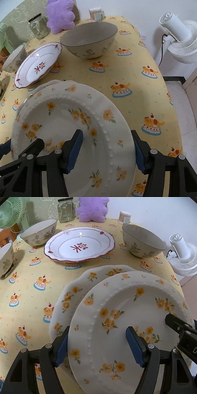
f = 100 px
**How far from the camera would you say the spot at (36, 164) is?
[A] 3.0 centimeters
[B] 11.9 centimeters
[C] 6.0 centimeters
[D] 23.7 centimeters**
[C]

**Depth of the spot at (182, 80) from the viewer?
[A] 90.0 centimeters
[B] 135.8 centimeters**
[A]

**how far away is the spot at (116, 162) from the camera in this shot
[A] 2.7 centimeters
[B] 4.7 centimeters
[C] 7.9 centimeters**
[C]

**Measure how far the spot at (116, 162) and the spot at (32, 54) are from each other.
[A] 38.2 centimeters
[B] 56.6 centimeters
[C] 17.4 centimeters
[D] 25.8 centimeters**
[A]

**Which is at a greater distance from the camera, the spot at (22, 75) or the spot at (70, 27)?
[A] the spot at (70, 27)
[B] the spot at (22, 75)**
[A]

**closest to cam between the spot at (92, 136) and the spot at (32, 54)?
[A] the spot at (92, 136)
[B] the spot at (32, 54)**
[A]

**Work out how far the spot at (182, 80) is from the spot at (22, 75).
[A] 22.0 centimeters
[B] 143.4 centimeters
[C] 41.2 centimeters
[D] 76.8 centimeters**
[B]

